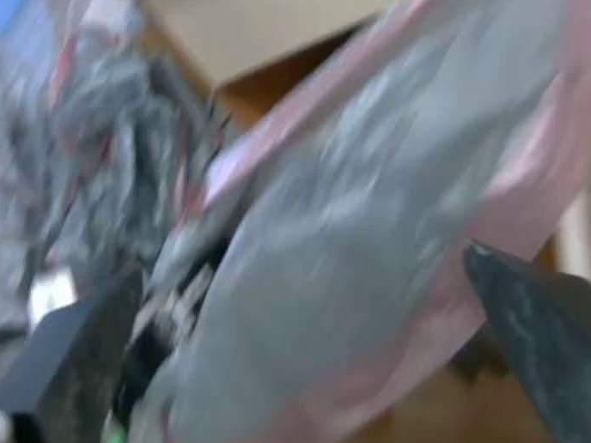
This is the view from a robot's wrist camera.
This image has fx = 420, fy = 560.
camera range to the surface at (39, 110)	103.7 centimetres
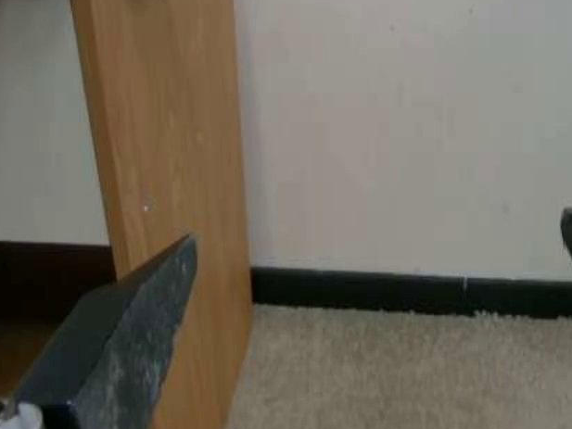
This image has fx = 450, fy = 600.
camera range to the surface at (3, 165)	36.7 centimetres
